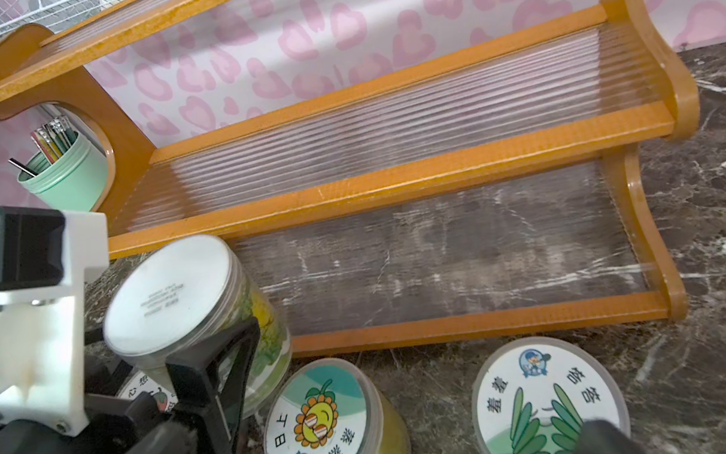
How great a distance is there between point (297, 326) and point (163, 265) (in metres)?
0.198

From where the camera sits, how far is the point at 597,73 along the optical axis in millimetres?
280

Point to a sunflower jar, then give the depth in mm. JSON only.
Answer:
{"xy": [317, 439], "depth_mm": 277}

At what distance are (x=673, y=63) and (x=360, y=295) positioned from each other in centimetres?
32.3

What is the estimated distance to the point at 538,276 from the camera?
0.373m

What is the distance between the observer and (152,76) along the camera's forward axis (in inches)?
28.31

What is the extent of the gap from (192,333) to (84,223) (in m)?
0.079

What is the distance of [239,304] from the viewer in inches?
10.19

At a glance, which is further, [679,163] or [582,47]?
[679,163]

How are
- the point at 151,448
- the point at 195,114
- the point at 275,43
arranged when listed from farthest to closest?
the point at 195,114, the point at 275,43, the point at 151,448

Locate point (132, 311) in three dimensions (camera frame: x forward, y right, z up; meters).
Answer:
(0.252, -0.140, -0.048)

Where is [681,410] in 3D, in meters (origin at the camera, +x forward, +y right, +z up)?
(0.276, 0.223, -0.120)

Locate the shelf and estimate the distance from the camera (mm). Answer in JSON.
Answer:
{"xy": [398, 181], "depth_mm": 287}

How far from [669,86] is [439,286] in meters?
0.247

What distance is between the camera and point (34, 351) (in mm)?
173

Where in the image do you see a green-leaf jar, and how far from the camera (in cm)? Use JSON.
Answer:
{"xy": [547, 403], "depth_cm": 23.4}

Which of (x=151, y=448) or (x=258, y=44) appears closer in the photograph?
(x=151, y=448)

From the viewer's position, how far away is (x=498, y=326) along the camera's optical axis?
33.8 centimetres

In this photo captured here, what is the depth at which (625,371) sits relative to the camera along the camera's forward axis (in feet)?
0.994

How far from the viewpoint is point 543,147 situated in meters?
0.255
